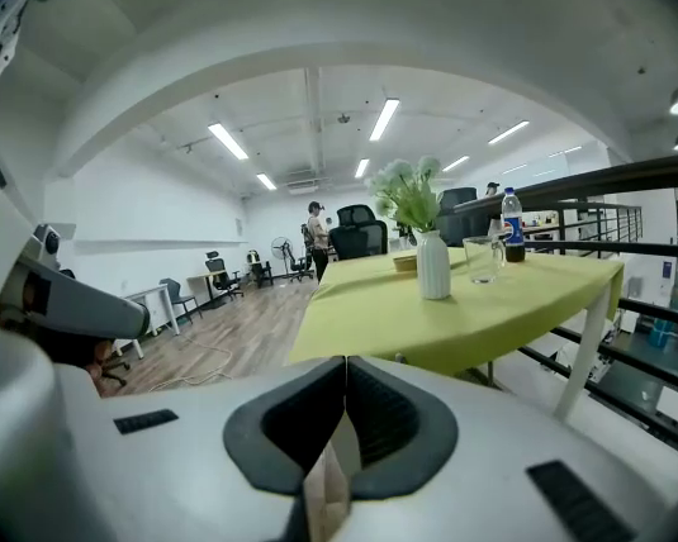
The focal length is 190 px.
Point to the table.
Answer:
(529, 295)

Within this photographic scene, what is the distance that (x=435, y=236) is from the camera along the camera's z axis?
325 millimetres

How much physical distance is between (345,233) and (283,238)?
483.3 centimetres

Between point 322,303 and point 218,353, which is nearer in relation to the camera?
point 322,303

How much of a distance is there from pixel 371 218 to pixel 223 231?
512.6cm

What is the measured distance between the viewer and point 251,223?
5.959m

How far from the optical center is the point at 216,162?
3.784m

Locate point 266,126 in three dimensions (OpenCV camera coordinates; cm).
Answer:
(-145.4, -286.7, 310.0)

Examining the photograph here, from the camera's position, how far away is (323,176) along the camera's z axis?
5.710m

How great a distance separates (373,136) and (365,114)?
0.675 m

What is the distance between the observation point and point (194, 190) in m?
3.740

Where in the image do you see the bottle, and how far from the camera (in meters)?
[513,223], 0.438 meters

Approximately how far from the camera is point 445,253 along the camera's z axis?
0.319 meters

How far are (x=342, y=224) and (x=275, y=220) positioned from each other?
5.028 meters

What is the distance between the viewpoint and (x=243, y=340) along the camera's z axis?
82.33 inches

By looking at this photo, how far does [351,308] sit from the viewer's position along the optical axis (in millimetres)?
368

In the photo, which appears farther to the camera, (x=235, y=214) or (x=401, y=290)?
(x=235, y=214)

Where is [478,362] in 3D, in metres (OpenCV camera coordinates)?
(0.176, 0.118, 0.197)

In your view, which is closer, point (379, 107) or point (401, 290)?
point (401, 290)
